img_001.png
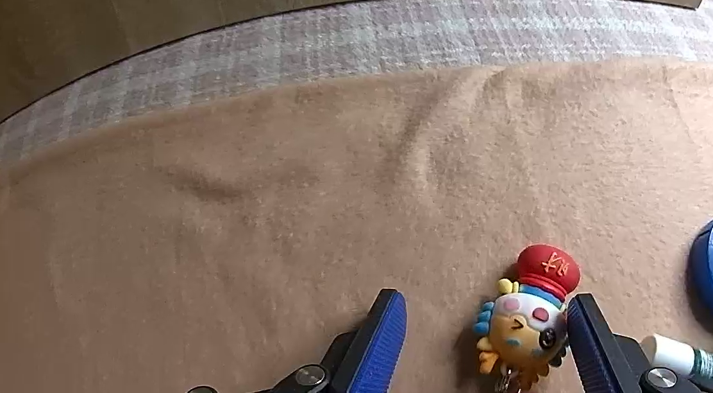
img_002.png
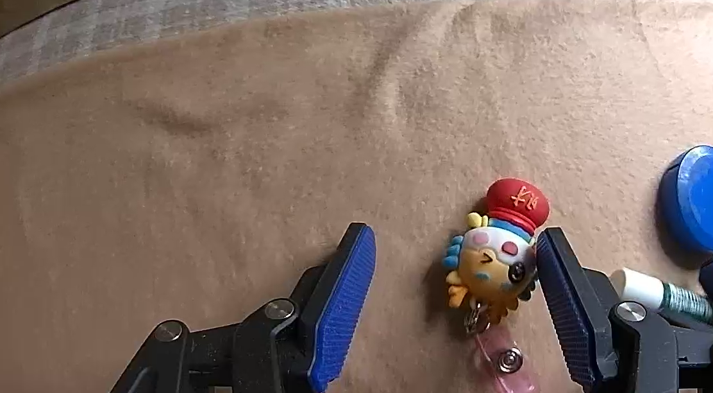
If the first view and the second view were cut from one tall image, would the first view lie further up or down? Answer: Up.
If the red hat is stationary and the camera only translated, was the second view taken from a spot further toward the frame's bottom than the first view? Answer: Yes.
